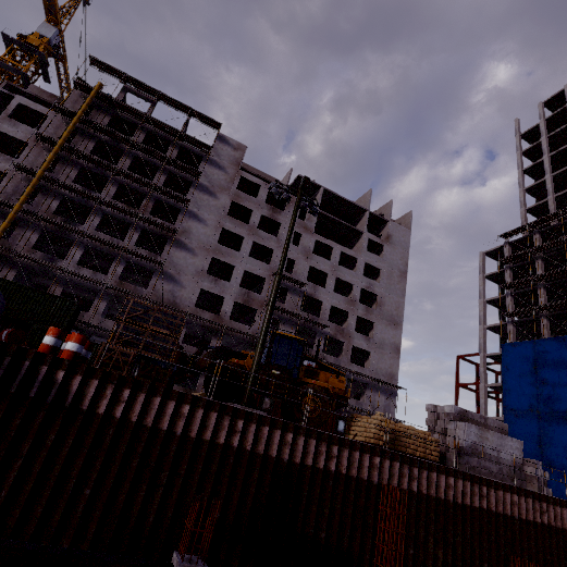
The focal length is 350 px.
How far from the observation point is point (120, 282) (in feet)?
113

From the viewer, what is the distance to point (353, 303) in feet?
150

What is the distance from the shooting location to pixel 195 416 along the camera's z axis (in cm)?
1188

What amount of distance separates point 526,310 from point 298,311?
2767 cm

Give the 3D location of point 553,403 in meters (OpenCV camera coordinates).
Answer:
(27.45, 12.17, 36.71)

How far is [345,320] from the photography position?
152ft

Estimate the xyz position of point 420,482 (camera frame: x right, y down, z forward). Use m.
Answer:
(5.70, 8.31, 14.96)

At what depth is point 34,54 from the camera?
47590 millimetres

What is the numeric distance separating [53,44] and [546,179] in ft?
256

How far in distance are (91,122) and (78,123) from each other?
71.0 inches

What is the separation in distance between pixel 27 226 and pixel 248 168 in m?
32.5

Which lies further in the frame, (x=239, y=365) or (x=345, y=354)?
(x=345, y=354)

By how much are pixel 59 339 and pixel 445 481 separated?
650 inches

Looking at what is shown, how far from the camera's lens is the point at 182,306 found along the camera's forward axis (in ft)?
119

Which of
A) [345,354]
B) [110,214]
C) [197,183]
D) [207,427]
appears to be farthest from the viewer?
[345,354]

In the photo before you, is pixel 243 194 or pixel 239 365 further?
pixel 243 194

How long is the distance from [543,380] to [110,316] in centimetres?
5054

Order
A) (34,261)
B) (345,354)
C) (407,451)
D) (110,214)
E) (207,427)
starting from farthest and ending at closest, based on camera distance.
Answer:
(345,354), (110,214), (34,261), (407,451), (207,427)

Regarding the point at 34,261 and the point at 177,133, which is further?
the point at 177,133

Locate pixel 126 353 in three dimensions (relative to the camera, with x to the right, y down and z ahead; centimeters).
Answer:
(-553, 244, 1216)

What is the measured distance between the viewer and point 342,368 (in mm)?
41581

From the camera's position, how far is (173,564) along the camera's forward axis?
280 inches

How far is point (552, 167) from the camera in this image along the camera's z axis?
56.3m
